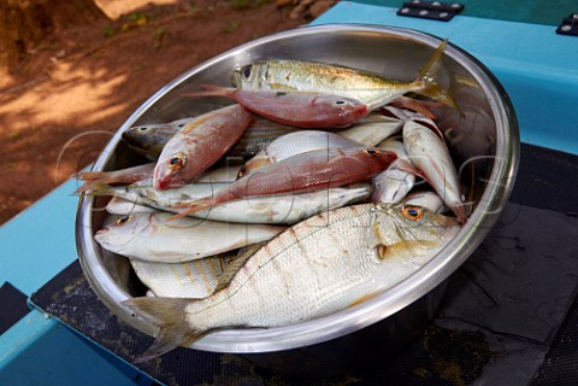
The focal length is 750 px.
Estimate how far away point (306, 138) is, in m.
0.77
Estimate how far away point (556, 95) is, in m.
0.88
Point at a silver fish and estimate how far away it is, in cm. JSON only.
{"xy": [307, 272], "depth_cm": 65.8}
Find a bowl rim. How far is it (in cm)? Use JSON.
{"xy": [376, 303], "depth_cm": 60.3}
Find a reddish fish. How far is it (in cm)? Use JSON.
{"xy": [302, 174], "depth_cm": 71.0}
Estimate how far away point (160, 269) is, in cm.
73.9
